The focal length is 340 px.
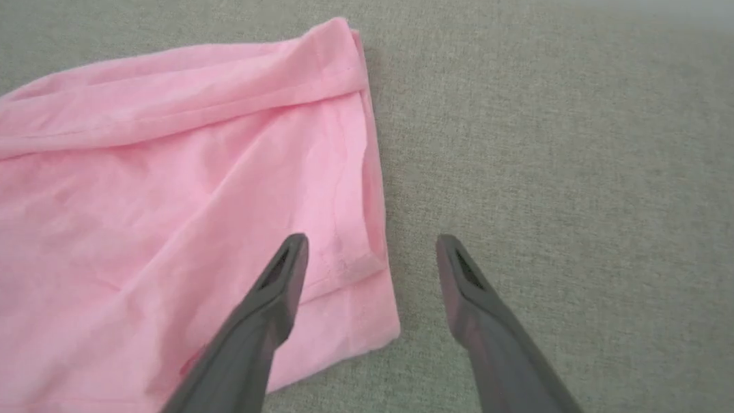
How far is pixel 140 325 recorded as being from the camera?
118 millimetres

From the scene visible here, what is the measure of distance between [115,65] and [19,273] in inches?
4.01

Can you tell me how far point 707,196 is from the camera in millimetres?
169

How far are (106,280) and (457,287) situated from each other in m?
0.132

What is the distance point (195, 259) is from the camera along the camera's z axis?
12.6 centimetres

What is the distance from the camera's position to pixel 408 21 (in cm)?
20.5

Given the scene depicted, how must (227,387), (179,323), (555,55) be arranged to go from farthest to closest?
(555,55), (179,323), (227,387)

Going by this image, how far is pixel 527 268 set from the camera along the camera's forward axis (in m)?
0.152

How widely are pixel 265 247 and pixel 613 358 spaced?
6.09 inches

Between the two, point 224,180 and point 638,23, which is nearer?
point 224,180

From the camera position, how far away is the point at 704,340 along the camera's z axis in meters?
0.145

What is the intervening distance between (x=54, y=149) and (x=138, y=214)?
0.051 metres

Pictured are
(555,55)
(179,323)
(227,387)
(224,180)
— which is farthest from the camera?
(555,55)

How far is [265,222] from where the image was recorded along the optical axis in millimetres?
140

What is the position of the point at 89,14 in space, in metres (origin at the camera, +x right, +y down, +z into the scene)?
(-0.174, -0.120, 0.203)

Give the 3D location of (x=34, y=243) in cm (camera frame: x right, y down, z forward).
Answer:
(-13.5, 1.5, 13.3)

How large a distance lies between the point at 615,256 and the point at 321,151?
0.146 m

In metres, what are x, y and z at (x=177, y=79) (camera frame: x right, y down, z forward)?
(-0.091, -0.061, 0.159)

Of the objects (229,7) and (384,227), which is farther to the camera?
(229,7)

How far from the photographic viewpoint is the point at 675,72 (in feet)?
0.658

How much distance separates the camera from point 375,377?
0.448 feet

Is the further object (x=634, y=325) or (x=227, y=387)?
(x=634, y=325)

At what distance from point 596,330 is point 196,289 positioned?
16.6 cm
